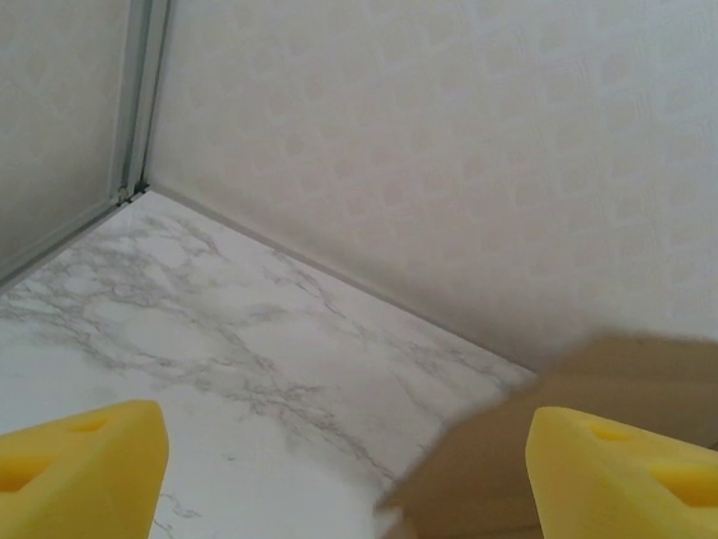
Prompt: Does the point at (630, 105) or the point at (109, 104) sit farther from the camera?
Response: I'd go with the point at (109, 104).

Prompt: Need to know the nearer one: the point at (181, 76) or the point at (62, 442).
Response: Going with the point at (62, 442).

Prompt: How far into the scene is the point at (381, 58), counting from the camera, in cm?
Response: Roughly 50.0 cm.

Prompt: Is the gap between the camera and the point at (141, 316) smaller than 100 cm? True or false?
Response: True

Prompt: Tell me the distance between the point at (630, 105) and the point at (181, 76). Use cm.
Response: I'd say 47.4 cm.

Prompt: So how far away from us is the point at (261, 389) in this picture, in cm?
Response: The point at (261, 389) sits about 44.8 cm away.

